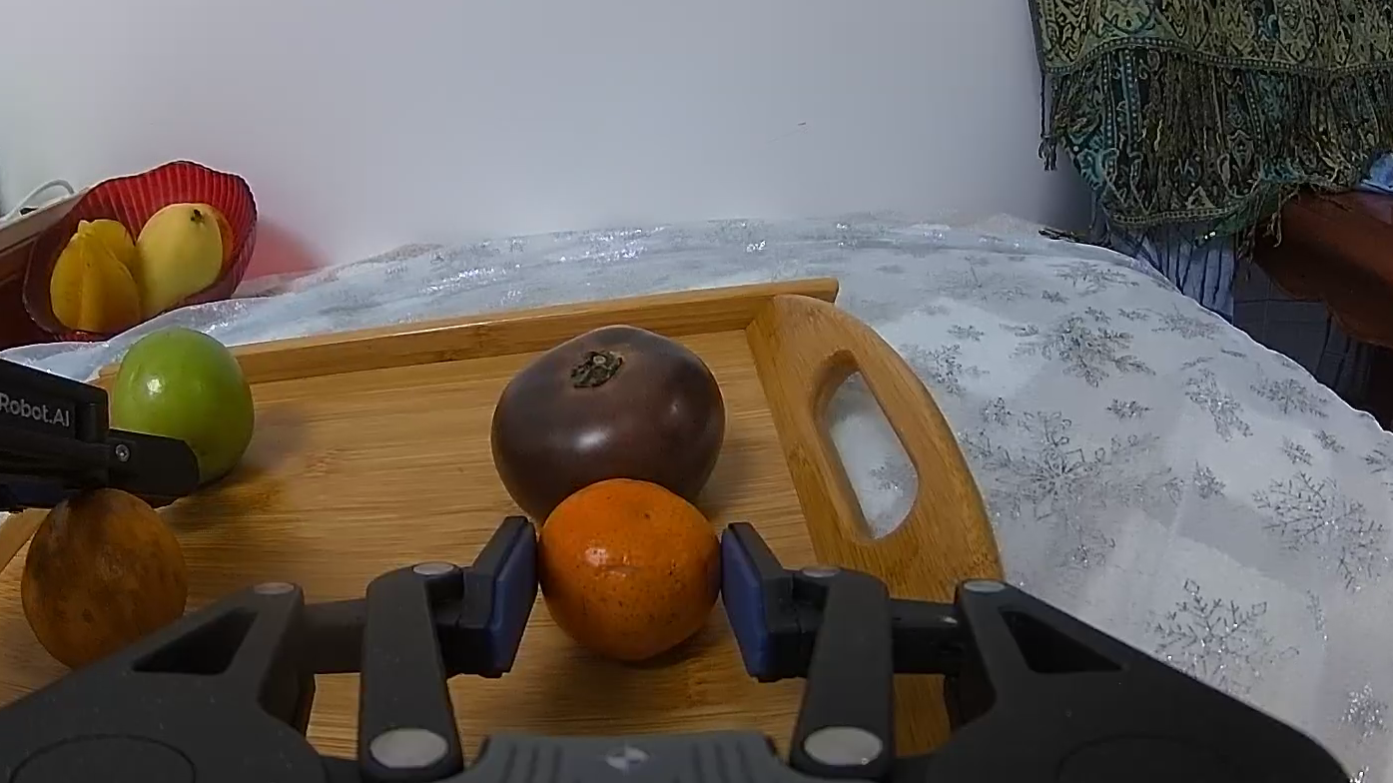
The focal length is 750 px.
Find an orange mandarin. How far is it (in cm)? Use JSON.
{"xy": [629, 568], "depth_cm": 13.0}
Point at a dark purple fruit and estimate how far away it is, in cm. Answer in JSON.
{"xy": [609, 408], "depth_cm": 19.3}
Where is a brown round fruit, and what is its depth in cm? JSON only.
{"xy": [105, 578], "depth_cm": 14.5}
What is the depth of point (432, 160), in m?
0.639
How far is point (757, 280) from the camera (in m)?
0.425
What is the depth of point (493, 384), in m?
0.305
